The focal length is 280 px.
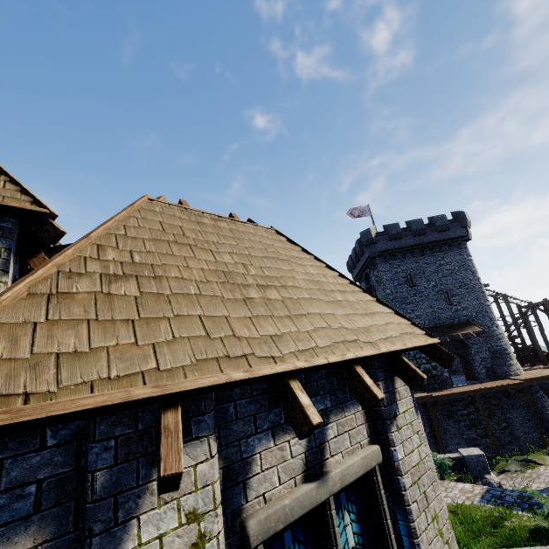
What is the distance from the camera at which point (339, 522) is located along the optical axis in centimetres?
352

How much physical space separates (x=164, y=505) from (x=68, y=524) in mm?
621

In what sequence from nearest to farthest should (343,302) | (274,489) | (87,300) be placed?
1. (87,300)
2. (274,489)
3. (343,302)

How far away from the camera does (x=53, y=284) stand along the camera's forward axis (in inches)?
98.2

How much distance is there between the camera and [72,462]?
205 cm

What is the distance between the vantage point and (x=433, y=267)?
1166 inches

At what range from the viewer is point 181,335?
271cm

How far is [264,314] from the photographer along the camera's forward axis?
3.65 meters

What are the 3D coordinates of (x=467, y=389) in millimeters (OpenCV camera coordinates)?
(16529, 9876, 23784)

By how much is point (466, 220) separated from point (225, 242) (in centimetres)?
3321

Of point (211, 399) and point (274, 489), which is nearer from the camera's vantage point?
point (211, 399)

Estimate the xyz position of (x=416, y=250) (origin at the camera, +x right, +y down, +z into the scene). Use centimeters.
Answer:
(1547, -258, 3035)

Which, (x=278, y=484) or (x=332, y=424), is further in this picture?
(x=332, y=424)

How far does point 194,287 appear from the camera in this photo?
341 centimetres

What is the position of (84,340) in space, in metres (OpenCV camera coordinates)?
(-1.48, 0.52, 2.19)

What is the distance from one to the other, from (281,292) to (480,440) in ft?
97.4

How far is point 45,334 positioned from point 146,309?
80 cm

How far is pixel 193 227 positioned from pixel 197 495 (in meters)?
3.71

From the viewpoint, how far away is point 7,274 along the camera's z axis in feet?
14.3

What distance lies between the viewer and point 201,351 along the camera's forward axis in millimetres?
2630

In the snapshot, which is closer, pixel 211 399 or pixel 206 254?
pixel 211 399

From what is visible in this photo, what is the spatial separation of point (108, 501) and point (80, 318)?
4.49ft

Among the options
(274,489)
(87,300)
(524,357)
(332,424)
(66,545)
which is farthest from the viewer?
(524,357)
